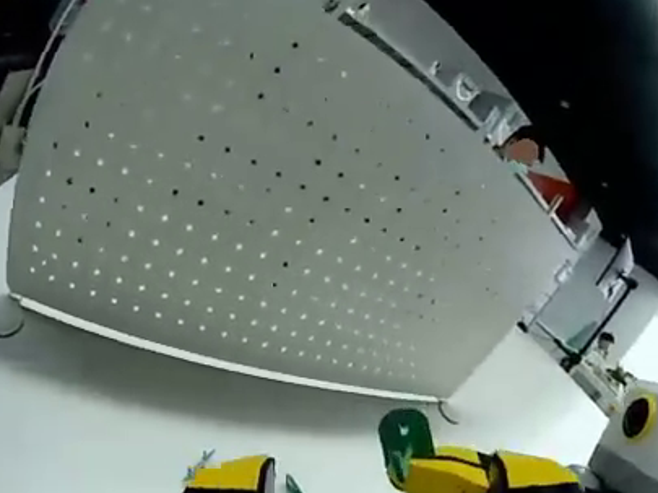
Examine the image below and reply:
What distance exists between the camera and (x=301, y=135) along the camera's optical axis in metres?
0.29

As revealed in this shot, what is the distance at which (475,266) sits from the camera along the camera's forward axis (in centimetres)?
42.4

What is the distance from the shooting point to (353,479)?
1.043 ft

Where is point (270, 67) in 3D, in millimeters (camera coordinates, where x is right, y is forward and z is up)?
(-52, 253, 147)

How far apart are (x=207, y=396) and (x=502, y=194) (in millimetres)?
414

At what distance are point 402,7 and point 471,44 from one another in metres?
0.77

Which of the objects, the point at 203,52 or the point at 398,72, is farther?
the point at 398,72

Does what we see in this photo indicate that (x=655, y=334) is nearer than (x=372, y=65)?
No

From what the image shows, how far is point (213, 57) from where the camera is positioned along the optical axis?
0.775ft

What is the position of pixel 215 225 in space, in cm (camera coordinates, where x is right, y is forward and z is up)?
(-10.4, 30.3, 2.1)

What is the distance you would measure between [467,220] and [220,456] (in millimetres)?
369

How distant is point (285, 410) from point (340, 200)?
0.810 feet

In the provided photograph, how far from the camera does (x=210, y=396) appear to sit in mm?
331

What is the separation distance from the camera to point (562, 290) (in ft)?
13.47

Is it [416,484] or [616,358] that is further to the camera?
[616,358]

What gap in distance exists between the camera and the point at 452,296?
43.8 centimetres

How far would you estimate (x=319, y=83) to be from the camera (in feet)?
0.89

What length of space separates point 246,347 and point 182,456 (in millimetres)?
152

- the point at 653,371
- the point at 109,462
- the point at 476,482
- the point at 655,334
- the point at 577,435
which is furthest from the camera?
the point at 655,334

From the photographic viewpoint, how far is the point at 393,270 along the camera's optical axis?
0.39 meters

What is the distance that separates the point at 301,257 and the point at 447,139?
19.2cm

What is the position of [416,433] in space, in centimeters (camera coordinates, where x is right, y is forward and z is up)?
(3.9, 13.8, -8.6)

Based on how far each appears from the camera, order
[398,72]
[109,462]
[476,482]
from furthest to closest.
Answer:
[398,72] → [109,462] → [476,482]
